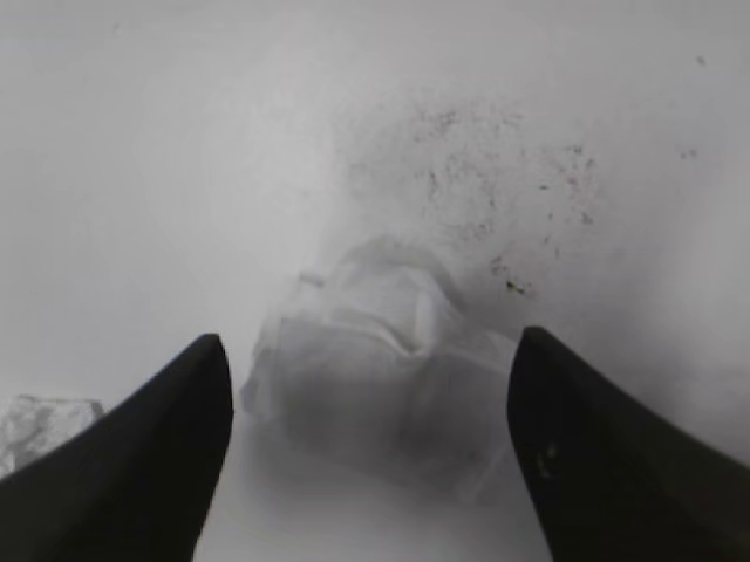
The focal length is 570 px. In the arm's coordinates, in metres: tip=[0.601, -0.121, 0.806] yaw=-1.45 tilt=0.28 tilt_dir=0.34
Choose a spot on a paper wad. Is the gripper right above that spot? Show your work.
Paper wad: pixel (381, 353)
Spot straight below the gripper: (374, 362)
Gap right in the picture ≈ 0.002 m
Gap up in the picture ≈ 0.002 m
Picture right, in the arm's axes = (cos(yaw), sin(yaw)) = (cos(-1.45), sin(-1.45)) = (0.121, -0.993)
Picture up, in the arm's axes = (-sin(yaw), cos(yaw)) = (0.993, 0.121)
Move = gap right × picture right + gap up × picture up = 0.002 × (0.121, -0.993) + 0.002 × (0.993, 0.121) = (0.002, -0.002) m
New position = tip + move = (0.601, -0.121) + (0.002, -0.002) = (0.603, -0.123) m
Distance to move = √(0.002² + (-0.002)²) = 0.003 m
Lined up (within 0.02 m)? 0.003 < 0.02, so yes
